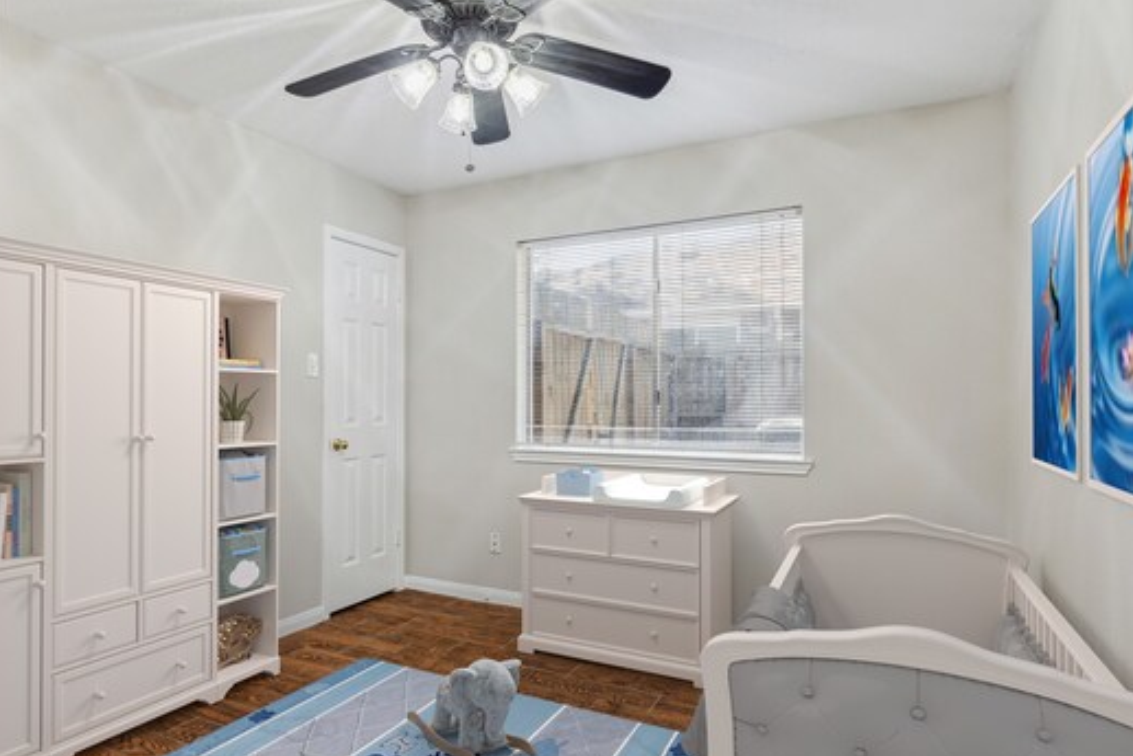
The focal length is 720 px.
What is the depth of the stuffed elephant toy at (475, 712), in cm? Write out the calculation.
Edges: (479, 658), (479, 754)
Physical span ≈ 32.0 cm
Span in pixels = 754 − 658 = 96 px
Depth = focal length × physical span ÷ span in pixels = 720 × 32.0 ÷ 96 = 240.0 cm
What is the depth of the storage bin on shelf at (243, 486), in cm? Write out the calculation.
Edges: (243, 452), (243, 518)
Physical span ≈ 27.4 cm
Span in pixels = 518 − 452 = 66 px
Depth = focal length × physical span ÷ span in pixels = 720 × 27.4 ÷ 66 = 298.9 cm
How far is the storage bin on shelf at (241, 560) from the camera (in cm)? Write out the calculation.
Edges: (244, 524), (244, 593)
Physical span ≈ 28.8 cm
Span in pixels = 593 − 524 = 69 px
Depth = focal length × physical span ÷ span in pixels = 720 × 28.8 ÷ 69 = 300.5 cm
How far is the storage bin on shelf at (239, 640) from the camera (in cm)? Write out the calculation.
Edges: (236, 613), (236, 664)
Physical span ≈ 21.6 cm
Span in pixels = 664 − 613 = 51 px
Depth = focal length × physical span ÷ span in pixels = 720 × 21.6 ÷ 51 = 304.9 cm
